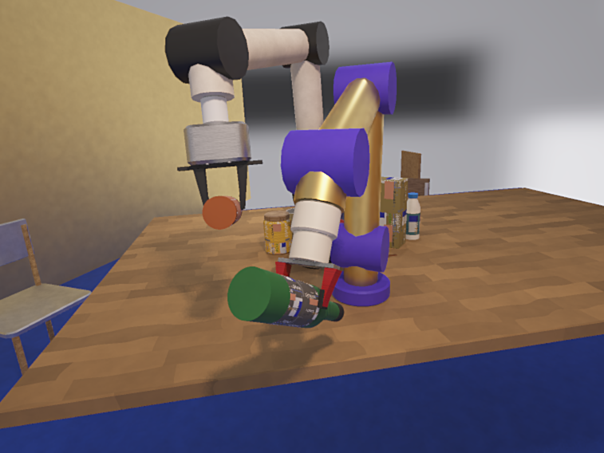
Judging by eye, the jar at pixel [278, 232] is 42 in from the camera.
The distance from the camera to the surface at [323, 167] is 20 in.
From the viewpoint of this photo, the bottle at pixel [222, 212] is 21 in away.
The camera is separated from the surface at [395, 225] by 42 in.
